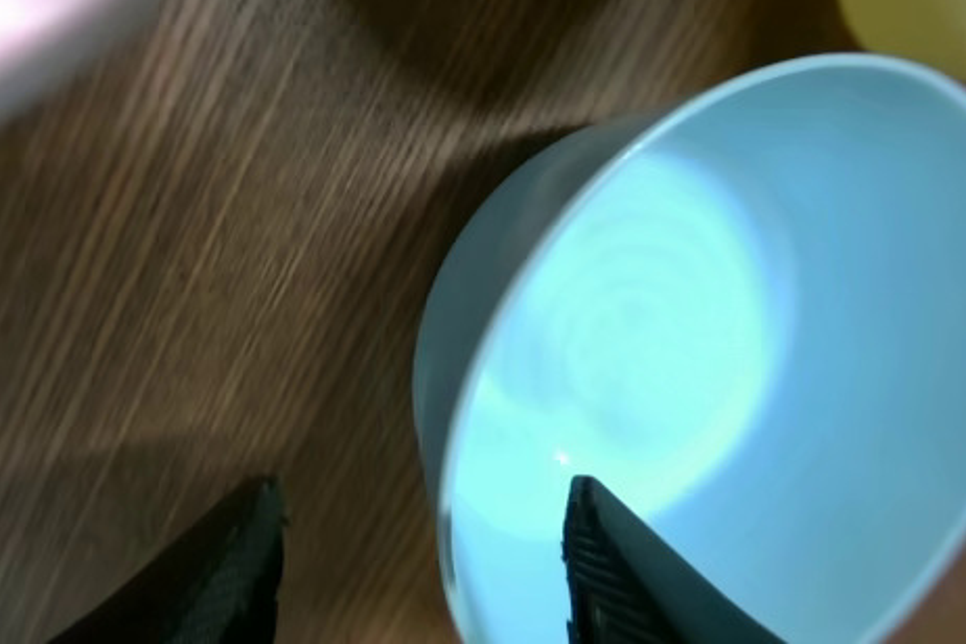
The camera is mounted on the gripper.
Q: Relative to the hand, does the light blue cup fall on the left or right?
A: right
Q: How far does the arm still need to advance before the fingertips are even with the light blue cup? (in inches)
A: 2.8
